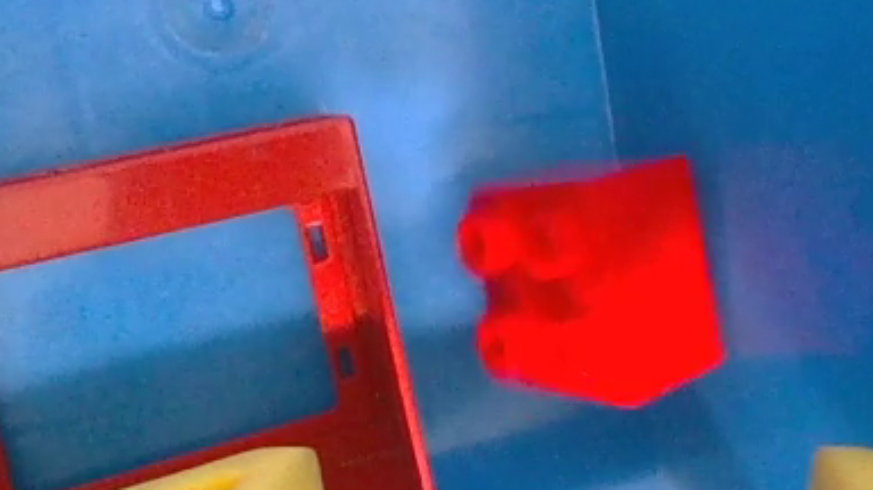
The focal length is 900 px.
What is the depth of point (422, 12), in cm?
14.7
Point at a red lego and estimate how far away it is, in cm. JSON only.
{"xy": [589, 263], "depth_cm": 12.6}
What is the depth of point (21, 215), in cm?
9.9
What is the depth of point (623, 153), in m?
0.155
